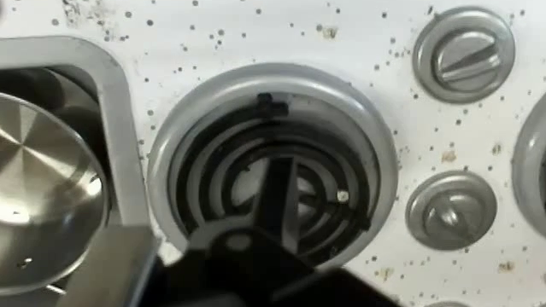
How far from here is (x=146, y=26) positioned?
295mm

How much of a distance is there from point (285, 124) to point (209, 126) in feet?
0.12

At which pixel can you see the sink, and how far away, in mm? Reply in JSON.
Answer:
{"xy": [126, 162], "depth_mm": 328}

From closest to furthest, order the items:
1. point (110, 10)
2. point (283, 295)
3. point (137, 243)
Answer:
point (283, 295)
point (137, 243)
point (110, 10)

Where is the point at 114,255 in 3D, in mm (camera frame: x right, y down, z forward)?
(-26, 17, 111)

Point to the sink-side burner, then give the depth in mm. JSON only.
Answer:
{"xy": [247, 146], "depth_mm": 312}

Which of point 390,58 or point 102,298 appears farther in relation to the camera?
point 390,58

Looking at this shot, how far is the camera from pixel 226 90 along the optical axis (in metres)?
0.30

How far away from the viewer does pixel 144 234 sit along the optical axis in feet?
0.39

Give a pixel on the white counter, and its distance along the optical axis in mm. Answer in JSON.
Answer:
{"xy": [363, 9], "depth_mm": 289}

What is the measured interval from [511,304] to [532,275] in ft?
0.08

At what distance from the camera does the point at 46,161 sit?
0.36 metres

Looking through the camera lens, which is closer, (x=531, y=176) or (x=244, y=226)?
(x=244, y=226)

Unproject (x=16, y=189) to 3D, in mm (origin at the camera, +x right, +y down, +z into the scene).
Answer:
(-139, 19, 372)

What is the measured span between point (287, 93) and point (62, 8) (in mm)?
107

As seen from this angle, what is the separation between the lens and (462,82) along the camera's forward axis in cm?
29.8

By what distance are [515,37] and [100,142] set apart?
0.711 feet

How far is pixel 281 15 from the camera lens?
0.29 metres

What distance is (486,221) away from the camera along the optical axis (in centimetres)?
34.6

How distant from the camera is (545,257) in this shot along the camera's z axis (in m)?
0.37
